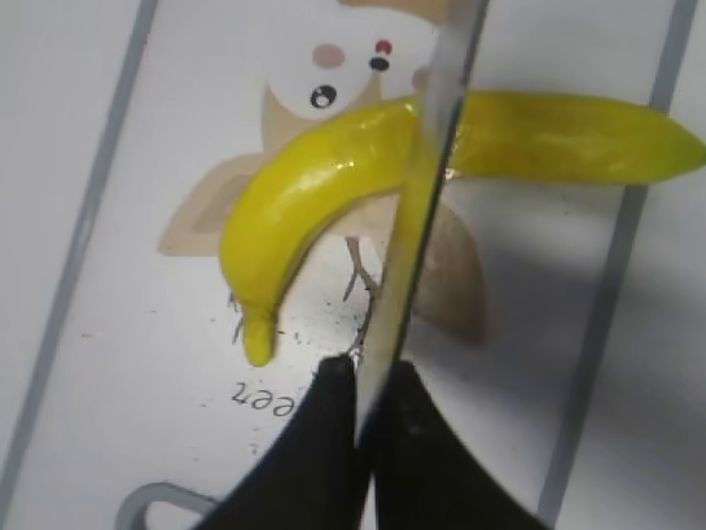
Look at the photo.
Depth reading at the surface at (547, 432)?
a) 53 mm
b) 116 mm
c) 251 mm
c
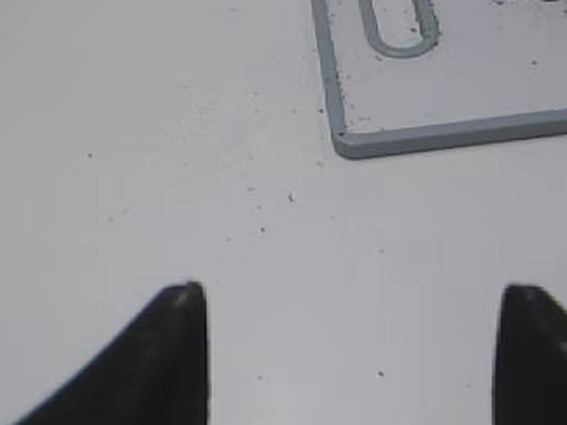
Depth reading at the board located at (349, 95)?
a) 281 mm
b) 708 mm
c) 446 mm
c
